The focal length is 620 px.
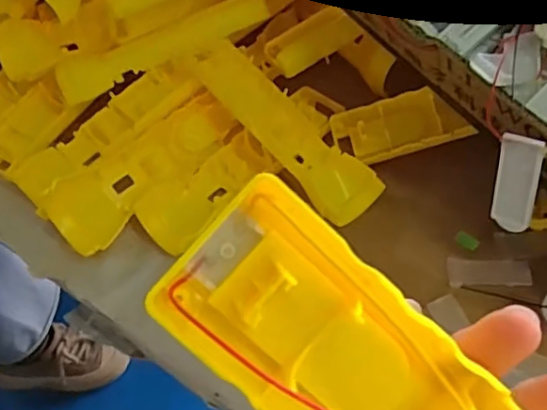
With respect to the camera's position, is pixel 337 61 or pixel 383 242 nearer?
pixel 383 242

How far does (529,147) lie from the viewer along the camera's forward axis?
12.08 inches

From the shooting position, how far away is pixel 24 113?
0.494m

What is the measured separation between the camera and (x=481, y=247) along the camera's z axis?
388 mm

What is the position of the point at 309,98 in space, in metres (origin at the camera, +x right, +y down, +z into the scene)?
(0.028, -0.082, 0.475)

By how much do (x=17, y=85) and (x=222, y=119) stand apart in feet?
0.566

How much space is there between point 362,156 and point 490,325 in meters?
0.283

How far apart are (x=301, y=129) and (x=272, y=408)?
29.7cm

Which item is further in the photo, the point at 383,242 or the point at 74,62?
the point at 74,62

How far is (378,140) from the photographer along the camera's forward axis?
426 mm

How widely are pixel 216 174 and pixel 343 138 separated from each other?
0.094m

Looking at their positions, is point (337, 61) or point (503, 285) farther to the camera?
point (337, 61)

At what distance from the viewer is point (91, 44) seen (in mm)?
507

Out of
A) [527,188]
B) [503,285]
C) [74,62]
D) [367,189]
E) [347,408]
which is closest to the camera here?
[347,408]

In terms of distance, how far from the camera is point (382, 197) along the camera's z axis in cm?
41.4

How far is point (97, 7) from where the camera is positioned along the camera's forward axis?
0.490 meters

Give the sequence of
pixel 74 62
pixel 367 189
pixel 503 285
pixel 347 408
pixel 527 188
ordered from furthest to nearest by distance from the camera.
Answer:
pixel 74 62, pixel 367 189, pixel 503 285, pixel 527 188, pixel 347 408

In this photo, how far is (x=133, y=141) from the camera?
0.434 m

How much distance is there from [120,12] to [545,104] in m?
0.314

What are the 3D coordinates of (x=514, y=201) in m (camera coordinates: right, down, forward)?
(0.126, -0.002, 0.322)

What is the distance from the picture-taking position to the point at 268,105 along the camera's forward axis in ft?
1.404

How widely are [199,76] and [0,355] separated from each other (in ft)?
2.674

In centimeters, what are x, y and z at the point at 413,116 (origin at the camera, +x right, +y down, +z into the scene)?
(9.7, -6.2, 42.7)
